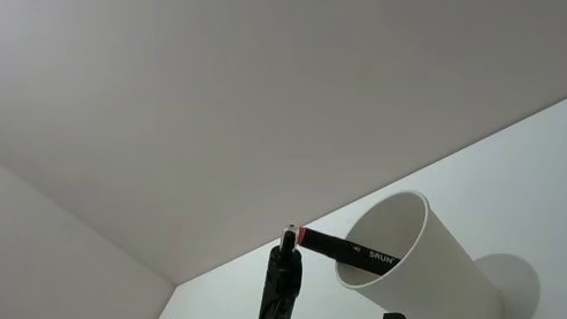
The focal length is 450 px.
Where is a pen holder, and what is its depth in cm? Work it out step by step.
Position in the image: (437, 287)
Endpoints: (355, 223), (502, 312)
Size in the image = sqrt((502 - 355)**2 + (312 - 223)**2) = 172 px
Actual size ~ 13.0 cm
Depth = focal length * actual size / size in the image = 450 * 13.0 / 172 = 34.0 cm
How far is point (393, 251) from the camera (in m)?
0.38
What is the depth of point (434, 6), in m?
0.44
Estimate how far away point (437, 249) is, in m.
0.31
